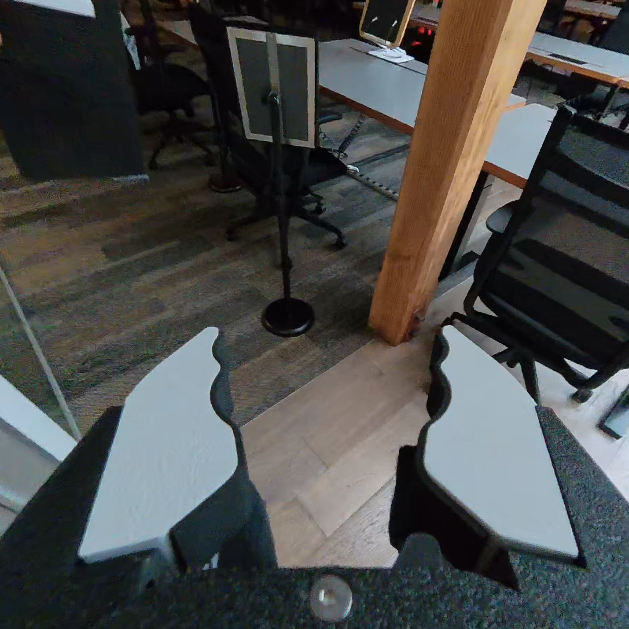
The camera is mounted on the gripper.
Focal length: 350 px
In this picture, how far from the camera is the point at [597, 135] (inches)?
28.6
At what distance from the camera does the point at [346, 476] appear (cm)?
116.6
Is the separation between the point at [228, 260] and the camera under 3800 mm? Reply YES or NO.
YES
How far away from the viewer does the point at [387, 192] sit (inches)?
100.2
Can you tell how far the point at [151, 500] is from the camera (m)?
0.064
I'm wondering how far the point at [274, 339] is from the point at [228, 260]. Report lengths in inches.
25.0
